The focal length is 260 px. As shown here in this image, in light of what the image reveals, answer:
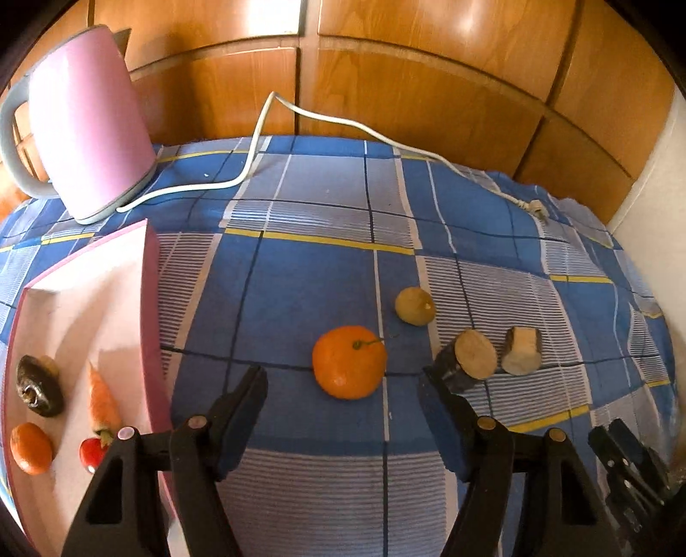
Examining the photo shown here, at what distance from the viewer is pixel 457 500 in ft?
0.368

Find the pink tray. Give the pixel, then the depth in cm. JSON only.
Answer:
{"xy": [148, 300], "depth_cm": 13.9}

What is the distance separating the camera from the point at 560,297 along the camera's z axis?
0.220 metres

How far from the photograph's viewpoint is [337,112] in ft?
1.024

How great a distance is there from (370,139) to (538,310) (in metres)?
0.302

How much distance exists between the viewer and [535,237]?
242 mm

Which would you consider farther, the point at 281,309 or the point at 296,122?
the point at 296,122

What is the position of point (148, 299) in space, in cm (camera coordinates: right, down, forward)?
(-12.6, 0.0, 14.0)

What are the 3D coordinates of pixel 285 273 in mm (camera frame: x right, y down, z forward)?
(-40, -19, 191)

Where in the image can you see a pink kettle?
(86, 124)

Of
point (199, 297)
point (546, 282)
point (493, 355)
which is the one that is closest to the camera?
point (493, 355)

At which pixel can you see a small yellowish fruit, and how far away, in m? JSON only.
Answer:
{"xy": [414, 305], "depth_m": 0.168}

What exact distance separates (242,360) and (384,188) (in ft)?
0.749

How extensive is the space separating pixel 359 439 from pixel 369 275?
119 mm

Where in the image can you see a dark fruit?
(38, 390)

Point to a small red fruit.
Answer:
[92, 451]

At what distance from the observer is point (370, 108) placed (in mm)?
303

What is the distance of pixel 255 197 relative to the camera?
236 mm

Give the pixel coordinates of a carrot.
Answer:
[102, 400]

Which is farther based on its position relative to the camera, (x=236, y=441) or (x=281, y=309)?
(x=281, y=309)

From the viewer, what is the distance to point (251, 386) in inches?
3.39

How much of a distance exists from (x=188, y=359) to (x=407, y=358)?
14.2 centimetres

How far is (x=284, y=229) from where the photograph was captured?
0.216m
